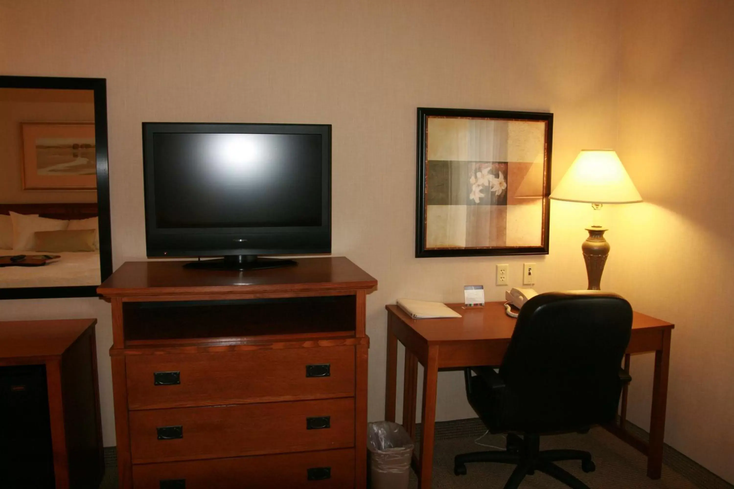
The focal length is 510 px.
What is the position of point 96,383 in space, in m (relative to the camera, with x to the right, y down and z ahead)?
(-1.15, 0.59, 2.17)

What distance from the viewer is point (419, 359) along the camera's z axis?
79.0 inches

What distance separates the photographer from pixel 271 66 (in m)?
2.25

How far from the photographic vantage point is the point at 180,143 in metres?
2.03

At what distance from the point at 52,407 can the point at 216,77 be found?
1.43 meters

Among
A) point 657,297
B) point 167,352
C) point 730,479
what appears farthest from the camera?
point 657,297

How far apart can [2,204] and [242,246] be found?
0.98 meters

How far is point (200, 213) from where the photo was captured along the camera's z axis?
207 cm

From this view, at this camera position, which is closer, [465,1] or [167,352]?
[167,352]

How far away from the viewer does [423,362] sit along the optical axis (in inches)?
77.2

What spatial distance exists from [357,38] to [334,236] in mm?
904

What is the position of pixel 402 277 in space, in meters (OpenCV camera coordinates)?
(0.17, 0.16, 2.47)

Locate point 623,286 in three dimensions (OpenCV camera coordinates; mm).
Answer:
(1329, 216, 2654)

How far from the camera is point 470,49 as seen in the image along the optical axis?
2.44m

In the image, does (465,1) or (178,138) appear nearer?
(178,138)

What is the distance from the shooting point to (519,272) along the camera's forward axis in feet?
8.56

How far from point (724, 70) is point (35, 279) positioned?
9.70 feet

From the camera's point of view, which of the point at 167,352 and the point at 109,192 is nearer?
the point at 167,352

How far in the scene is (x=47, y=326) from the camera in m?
2.06

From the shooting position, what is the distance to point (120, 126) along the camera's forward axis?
2.16 metres

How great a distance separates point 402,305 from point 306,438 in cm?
73

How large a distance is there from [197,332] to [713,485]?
2.15 m

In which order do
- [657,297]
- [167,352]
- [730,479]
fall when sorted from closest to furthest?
1. [167,352]
2. [730,479]
3. [657,297]
